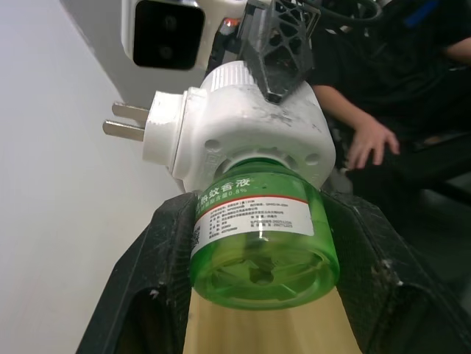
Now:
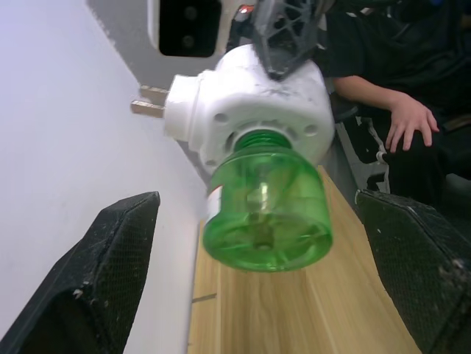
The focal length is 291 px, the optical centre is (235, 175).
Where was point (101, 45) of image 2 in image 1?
[80, 52]
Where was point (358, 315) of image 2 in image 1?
[337, 340]
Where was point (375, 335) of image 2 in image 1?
out of view
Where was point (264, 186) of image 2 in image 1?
moved
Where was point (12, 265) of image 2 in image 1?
out of view
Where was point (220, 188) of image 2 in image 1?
moved
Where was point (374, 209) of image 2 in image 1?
on the gripper
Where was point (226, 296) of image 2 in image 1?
[201, 317]
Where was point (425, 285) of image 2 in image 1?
on the gripper
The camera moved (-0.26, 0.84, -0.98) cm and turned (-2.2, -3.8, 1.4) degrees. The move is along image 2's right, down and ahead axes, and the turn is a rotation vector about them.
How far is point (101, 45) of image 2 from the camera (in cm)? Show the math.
In image 1: (80, 52)
Lens distortion: small
With the camera's turn undone = (80, 52) rotated by (2.2, 3.8, -1.4) degrees = (99, 46)
Shift in x = 99 − 101 = -2 px, too small to triangulate
Estimated depth ≈ 63.6 cm
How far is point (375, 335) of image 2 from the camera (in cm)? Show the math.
In image 1: out of view, so can't triangulate
Estimated depth ≈ 28.6 cm
